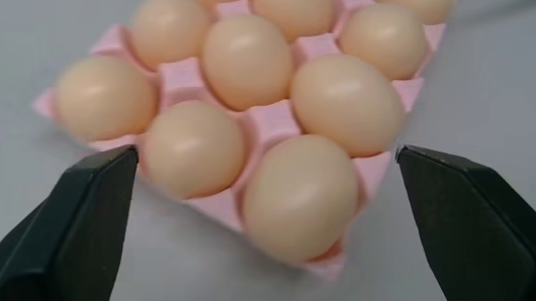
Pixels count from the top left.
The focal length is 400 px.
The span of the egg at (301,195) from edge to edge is 0.036 metres.
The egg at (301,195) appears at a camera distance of 0.127 metres.
